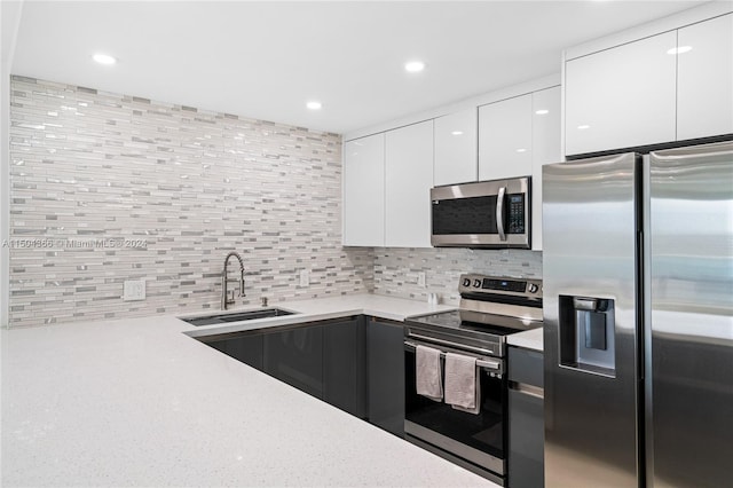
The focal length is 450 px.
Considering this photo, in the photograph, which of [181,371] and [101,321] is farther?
[101,321]

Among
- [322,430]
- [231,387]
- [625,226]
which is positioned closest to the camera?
[322,430]

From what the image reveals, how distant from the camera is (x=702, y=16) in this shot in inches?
67.1

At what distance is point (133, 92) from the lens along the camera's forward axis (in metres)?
2.67

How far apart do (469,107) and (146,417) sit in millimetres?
2437

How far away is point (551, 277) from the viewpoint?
1.94 metres

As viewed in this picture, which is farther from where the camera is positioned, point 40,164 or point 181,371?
point 40,164

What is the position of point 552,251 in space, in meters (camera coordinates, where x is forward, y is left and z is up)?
(1.94, -0.80, -0.03)

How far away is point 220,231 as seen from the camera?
311 centimetres

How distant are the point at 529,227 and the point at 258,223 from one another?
1.87 meters

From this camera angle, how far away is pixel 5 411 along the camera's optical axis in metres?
1.26

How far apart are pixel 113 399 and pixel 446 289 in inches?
95.2

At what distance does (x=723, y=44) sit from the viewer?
5.43ft

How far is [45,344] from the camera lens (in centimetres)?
206

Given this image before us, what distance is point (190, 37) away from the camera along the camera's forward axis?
196 cm

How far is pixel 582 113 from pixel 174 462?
80.6 inches

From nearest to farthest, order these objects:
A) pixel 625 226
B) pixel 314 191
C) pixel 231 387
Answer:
pixel 231 387
pixel 625 226
pixel 314 191

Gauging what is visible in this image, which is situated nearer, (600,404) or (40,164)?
(600,404)

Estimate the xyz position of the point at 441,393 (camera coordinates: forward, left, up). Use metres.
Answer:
(2.51, -0.42, -0.83)

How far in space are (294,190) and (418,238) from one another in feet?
3.43

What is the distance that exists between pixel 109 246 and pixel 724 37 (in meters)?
3.11

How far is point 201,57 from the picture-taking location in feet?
7.15

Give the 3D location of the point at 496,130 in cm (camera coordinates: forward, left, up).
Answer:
(268, -77, 67)
